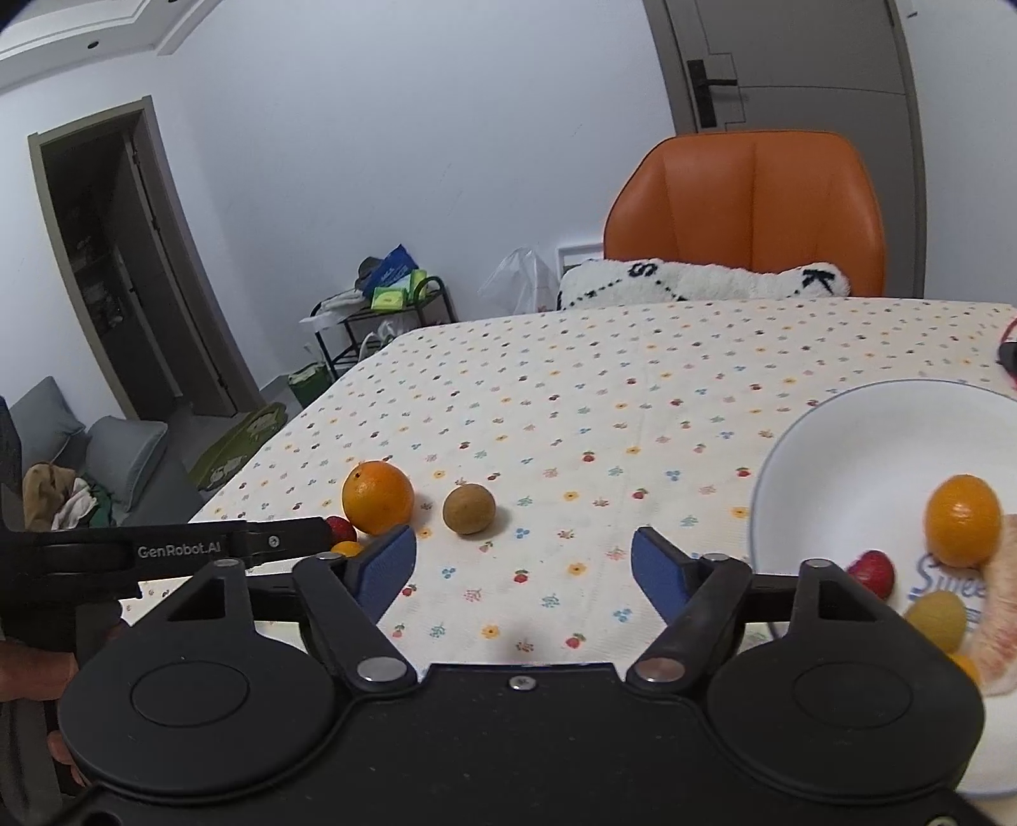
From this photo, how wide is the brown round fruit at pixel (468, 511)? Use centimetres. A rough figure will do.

About 3 centimetres.

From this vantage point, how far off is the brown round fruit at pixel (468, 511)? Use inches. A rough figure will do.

About 9 inches.

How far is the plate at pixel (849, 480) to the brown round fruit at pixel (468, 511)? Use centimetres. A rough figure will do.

About 19 centimetres.

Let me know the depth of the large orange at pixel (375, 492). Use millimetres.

About 242 millimetres.

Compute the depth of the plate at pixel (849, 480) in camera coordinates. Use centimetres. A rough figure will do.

About 18 centimetres.

